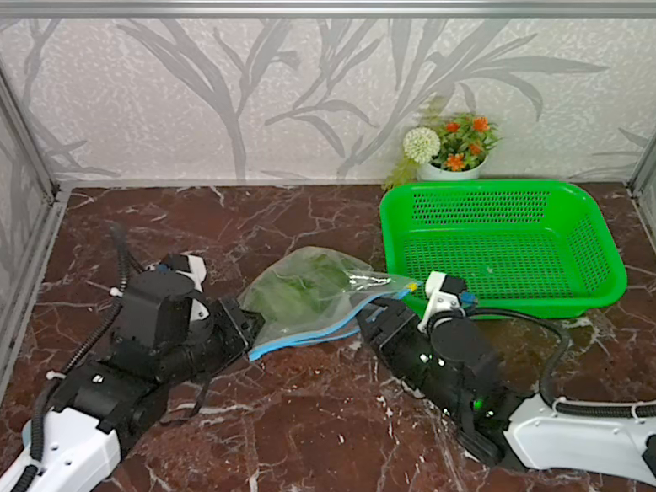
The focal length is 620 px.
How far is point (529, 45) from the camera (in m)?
1.047
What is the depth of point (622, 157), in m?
1.231
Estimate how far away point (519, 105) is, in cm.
113.9
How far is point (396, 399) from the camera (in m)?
0.945
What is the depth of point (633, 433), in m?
0.516
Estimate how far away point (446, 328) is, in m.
0.680
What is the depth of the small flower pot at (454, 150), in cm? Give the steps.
True size ≈ 11.8 cm
Opposite edges: (444, 118), (463, 181)
Size in the image = √((463 - 444)² + (181 - 118)²) = 66 px
Depth = focal length × true size / size in the image = 620 × 11.8 / 66 = 110.8 cm
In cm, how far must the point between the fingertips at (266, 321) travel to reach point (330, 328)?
8.3
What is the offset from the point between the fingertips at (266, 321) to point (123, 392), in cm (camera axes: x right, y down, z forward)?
-10.9, 3.2, -23.3
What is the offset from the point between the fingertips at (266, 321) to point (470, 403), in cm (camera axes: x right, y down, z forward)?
22.9, 7.4, -11.7
